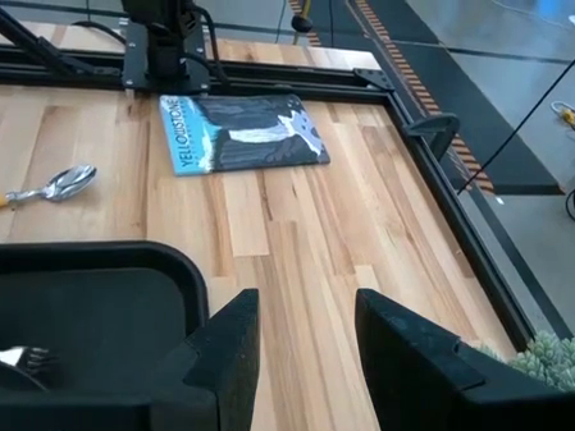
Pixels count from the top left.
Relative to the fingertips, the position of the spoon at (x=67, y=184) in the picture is higher.
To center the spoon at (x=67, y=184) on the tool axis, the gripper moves 24.5 cm to the left and 5.6 cm down.
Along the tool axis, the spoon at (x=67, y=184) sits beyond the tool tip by 35.9 cm.
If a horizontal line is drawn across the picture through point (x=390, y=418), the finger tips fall above it.
